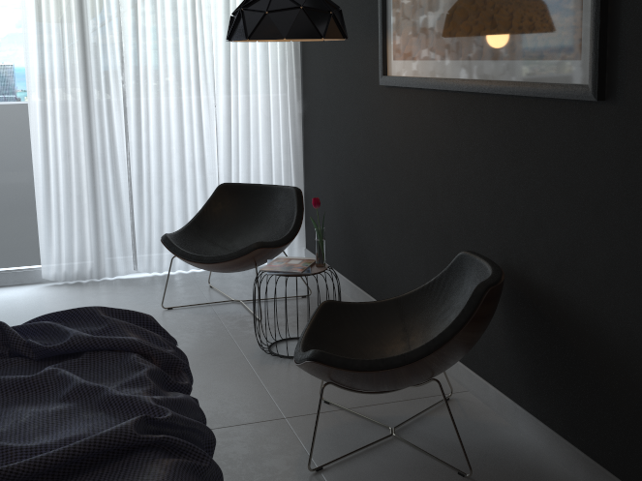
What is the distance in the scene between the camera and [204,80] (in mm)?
5849

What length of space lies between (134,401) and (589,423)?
158cm

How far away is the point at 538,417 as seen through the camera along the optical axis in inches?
130

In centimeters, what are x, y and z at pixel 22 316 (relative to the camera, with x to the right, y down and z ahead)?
(-176, 45, 512)

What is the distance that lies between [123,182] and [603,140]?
3.84 m

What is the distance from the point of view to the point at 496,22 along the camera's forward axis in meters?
3.33

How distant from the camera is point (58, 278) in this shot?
5825 mm

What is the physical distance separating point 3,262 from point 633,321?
4.44 m

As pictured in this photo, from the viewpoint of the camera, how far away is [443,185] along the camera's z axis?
3939 mm

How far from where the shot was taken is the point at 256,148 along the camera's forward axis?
238 inches

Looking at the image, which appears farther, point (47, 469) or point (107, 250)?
point (107, 250)

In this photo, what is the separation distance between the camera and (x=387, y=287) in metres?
4.75

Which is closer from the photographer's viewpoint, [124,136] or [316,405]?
[316,405]

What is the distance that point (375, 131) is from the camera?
4736mm

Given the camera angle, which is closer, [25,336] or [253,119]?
[25,336]

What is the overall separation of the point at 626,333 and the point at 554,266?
440 millimetres

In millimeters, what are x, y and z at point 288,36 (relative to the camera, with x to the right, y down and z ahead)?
(-149, -923, 3839)

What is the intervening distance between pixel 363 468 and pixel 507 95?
1.52 metres

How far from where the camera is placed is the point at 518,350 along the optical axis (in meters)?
3.40

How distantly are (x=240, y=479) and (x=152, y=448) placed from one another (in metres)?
0.99

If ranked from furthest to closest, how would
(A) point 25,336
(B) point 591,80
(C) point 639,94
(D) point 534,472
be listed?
(D) point 534,472 > (A) point 25,336 > (B) point 591,80 > (C) point 639,94

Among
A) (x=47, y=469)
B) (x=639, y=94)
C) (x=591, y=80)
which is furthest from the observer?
(x=591, y=80)

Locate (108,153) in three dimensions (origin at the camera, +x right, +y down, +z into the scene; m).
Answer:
(-1.43, -0.59, 5.78)
